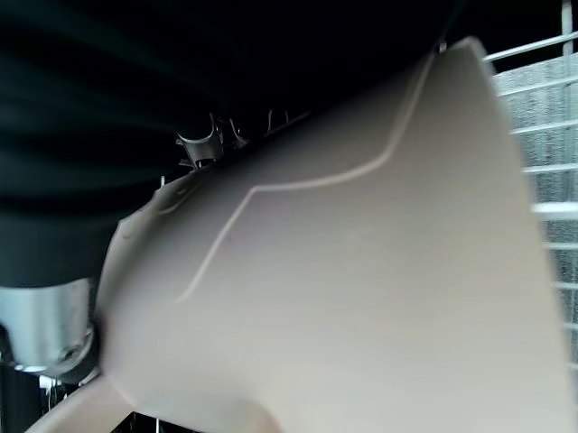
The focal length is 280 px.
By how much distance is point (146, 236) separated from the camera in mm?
68

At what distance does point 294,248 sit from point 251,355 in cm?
2.6

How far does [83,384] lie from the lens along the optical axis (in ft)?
0.243

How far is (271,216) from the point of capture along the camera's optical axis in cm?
6.0

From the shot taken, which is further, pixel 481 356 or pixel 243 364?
pixel 243 364

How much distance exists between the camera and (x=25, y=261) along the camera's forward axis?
0.175 ft

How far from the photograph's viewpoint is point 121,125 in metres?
0.048

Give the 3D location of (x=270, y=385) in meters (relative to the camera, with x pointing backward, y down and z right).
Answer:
(-0.061, 0.032, -0.001)

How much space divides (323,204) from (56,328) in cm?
6.4

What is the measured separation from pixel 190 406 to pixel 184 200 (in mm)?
51

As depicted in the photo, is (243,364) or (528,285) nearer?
(528,285)

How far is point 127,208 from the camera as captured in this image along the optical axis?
0.198 ft

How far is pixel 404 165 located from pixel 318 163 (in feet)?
0.055

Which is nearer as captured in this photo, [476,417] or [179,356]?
[476,417]

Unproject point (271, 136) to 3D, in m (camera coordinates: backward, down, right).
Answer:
(-0.067, -0.023, -0.001)

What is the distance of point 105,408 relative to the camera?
0.241 feet

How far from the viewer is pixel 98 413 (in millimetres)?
72

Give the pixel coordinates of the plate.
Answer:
(362,271)
